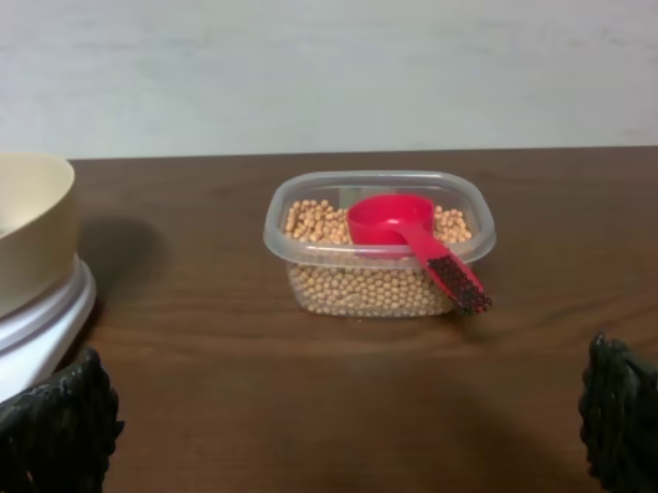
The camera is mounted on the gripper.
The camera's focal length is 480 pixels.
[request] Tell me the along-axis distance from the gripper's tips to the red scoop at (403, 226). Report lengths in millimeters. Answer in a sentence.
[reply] Measured along the approach axis, the fingertips are short of the red scoop at (403, 226) by 218 millimeters.
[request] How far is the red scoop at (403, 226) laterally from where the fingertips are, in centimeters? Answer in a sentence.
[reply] I need to move sideways to line up with the red scoop at (403, 226), and the move is 4.2 centimeters to the right.
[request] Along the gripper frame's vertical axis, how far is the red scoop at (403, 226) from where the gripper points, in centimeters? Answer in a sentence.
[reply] The gripper's vertical error to the red scoop at (403, 226), expressed in its own frame, is 6.1 centimeters down.
